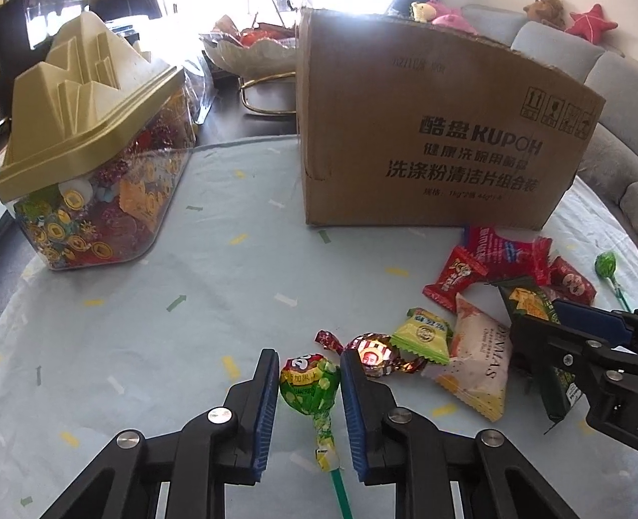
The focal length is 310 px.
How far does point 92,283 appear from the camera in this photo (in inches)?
7.26

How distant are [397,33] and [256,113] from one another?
329 millimetres

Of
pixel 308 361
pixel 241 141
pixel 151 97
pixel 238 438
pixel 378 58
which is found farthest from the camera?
pixel 241 141

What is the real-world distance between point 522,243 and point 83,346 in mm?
299

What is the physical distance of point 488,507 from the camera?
1.64 inches

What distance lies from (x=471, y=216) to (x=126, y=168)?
0.864 ft

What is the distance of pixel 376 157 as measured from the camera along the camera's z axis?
184mm

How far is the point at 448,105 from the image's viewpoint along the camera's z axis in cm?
15.5

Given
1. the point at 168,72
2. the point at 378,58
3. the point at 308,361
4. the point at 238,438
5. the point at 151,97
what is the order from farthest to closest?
1. the point at 168,72
2. the point at 151,97
3. the point at 378,58
4. the point at 308,361
5. the point at 238,438

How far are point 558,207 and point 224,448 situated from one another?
15.54 inches

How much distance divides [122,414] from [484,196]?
0.921 ft

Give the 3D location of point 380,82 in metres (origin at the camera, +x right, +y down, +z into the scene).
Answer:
(0.034, -0.097, 0.146)

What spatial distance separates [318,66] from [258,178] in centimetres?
14.9

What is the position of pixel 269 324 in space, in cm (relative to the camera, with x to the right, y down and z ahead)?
(-2.8, 3.7, 17.1)

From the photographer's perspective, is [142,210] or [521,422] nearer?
[521,422]

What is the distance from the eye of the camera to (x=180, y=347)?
0.16 meters

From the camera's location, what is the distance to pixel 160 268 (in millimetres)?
197

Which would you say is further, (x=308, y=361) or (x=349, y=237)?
(x=349, y=237)

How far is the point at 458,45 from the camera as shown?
12.6cm

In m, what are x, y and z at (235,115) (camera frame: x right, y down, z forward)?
(-0.121, -0.215, 0.409)

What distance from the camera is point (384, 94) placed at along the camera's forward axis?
0.15 meters

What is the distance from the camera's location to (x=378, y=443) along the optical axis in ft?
0.22

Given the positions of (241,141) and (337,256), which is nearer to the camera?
(337,256)
